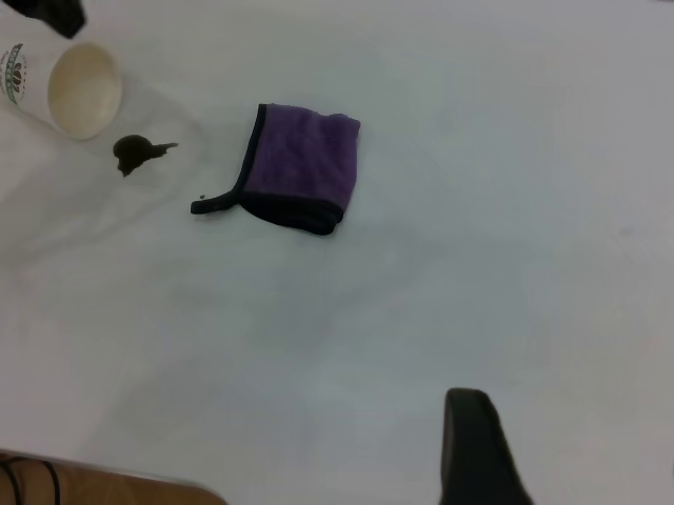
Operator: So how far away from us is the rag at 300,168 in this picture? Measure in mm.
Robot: 573 mm from the camera.
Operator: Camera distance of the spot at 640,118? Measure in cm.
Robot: It's 60.6 cm away.
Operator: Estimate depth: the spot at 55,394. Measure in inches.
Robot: Around 19.6 in.
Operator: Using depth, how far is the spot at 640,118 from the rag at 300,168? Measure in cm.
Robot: About 32.3 cm.
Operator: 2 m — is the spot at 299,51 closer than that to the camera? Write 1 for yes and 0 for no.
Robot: 1
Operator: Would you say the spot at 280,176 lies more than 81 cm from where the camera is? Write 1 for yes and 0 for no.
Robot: 0
